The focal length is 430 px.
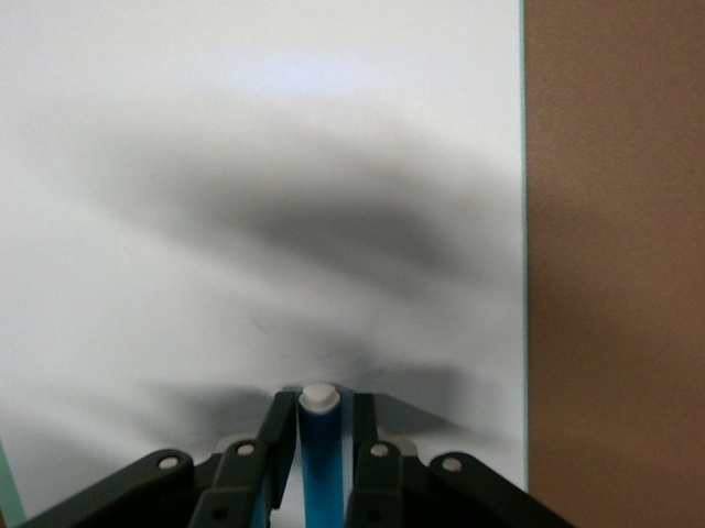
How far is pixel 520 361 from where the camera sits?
0.159 meters

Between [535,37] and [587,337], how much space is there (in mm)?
107

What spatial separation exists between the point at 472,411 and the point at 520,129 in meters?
0.105

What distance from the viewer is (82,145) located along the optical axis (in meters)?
0.146

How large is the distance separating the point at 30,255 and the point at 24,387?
55mm

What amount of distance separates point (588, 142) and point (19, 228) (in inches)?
8.02

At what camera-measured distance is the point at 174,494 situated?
4.12 inches

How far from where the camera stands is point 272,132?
0.144 metres

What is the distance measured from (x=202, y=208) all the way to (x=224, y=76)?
4.5 centimetres

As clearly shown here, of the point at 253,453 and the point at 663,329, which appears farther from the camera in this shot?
the point at 663,329

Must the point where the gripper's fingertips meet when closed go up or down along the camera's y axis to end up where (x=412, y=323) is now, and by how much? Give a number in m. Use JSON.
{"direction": "up", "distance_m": 0.038}

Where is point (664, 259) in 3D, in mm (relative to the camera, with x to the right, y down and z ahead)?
(111, -2, 151)

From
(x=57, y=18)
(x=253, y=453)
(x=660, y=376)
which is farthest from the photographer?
(x=660, y=376)

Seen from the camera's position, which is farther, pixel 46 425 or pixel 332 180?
pixel 46 425

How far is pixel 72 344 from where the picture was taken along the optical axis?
0.537ft

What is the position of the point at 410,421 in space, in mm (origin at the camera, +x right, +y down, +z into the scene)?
(22, 61, 166)

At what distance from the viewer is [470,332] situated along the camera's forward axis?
0.516 ft

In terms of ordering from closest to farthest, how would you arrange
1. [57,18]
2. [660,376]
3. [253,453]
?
[253,453] < [57,18] < [660,376]

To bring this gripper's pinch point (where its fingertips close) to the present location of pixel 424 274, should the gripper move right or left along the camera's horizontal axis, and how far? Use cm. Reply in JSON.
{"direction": "right", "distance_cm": 3.6}

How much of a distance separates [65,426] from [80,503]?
0.094 metres

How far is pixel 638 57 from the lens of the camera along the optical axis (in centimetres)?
13.6

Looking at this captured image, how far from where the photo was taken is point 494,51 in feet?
0.446

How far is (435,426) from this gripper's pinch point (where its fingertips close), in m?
0.042

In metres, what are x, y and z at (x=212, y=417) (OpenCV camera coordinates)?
(-0.057, 0.060, 0.169)

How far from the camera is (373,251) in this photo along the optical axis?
15.2cm

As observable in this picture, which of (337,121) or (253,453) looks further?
(337,121)

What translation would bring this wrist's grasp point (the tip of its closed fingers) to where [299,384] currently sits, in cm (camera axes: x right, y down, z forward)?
(-1.1, -1.4, 0.0)
